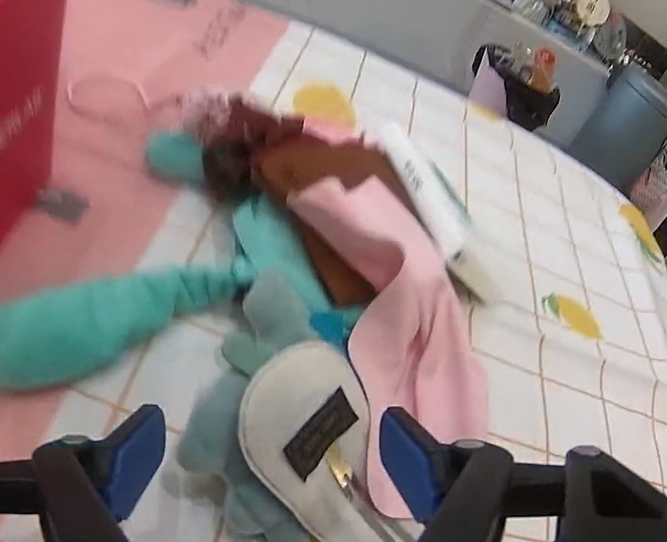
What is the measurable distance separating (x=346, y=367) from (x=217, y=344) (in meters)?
0.058

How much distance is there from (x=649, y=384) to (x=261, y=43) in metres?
0.367

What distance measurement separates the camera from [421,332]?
22.1 centimetres

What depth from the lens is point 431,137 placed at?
0.389 metres

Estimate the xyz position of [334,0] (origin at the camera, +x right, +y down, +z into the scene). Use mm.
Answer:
(20, -805, 1465)

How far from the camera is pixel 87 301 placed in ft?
0.585

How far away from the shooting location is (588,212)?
423 millimetres

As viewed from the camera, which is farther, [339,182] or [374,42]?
[374,42]

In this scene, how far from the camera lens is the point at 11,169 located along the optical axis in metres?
0.187

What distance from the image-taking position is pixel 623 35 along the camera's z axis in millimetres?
1537

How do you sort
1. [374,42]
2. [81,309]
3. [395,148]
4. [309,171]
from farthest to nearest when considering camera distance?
1. [374,42]
2. [395,148]
3. [309,171]
4. [81,309]

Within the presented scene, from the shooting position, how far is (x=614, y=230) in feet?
1.385

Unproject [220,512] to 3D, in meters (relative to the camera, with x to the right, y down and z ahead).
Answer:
(-0.037, 0.081, 0.165)

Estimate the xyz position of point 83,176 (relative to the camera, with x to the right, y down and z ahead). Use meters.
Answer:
(-0.121, -0.047, 0.241)

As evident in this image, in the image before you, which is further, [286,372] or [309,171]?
[309,171]

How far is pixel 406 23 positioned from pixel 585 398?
145.5 cm

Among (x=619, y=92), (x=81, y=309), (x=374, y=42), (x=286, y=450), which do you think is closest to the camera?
(x=286, y=450)

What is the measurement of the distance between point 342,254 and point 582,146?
155.7cm

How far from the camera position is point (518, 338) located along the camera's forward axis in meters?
0.281

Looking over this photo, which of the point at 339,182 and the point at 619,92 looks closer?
the point at 339,182

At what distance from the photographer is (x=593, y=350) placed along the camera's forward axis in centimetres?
30.0

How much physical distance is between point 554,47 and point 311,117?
141.7 centimetres

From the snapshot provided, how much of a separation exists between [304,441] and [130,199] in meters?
0.149
